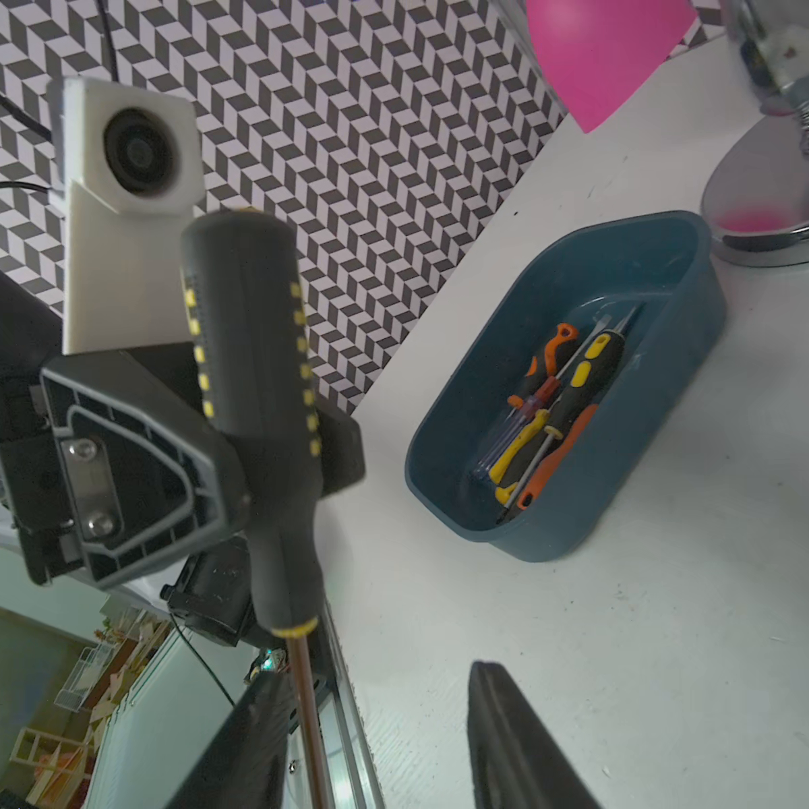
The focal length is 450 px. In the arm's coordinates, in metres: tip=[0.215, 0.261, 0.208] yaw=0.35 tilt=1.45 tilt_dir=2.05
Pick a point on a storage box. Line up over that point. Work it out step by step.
Storage box: pixel (704, 295)
Going straight down, the gripper lands: below the picture
Error right in the picture ≈ 0.137 m
Error up in the picture ≈ 0.199 m
Picture right, in the arm's axes = (cos(yaw), sin(yaw)) = (cos(0.35), sin(0.35)) = (0.939, 0.343)
Picture up, in the arm's axes = (-sin(yaw), cos(yaw)) = (-0.343, 0.939)
Move = error right × picture right + error up × picture up = 0.137 × (0.939, 0.343) + 0.199 × (-0.343, 0.939) = (0.060, 0.234) m
Goal = tip + move = (0.215, 0.261) + (0.060, 0.234) = (0.275, 0.495) m
Distance to move = √(0.060² + 0.234²) = 0.242 m
Lined up already (within 0.02 m)? 0.242 ≥ 0.02, so no
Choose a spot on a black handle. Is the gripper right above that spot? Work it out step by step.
Black handle: pixel (249, 336)
Going straight down, the gripper lands: below the picture
Error right in the picture ≈ 0.028 m
Error up in the picture ≈ 0.032 m
Picture right, in the arm's axes = (cos(yaw), sin(yaw)) = (cos(0.35), sin(0.35)) = (0.939, 0.343)
Picture up, in the arm's axes = (-sin(yaw), cos(yaw)) = (-0.343, 0.939)
Move = error right × picture right + error up × picture up = 0.028 × (0.939, 0.343) + 0.032 × (-0.343, 0.939) = (0.015, 0.040) m
Goal = tip + move = (0.215, 0.261) + (0.015, 0.040) = (0.230, 0.301) m
Distance to move = √(0.015² + 0.040²) = 0.043 m
Lined up (within 0.02 m)? 0.043 ≥ 0.02, so no
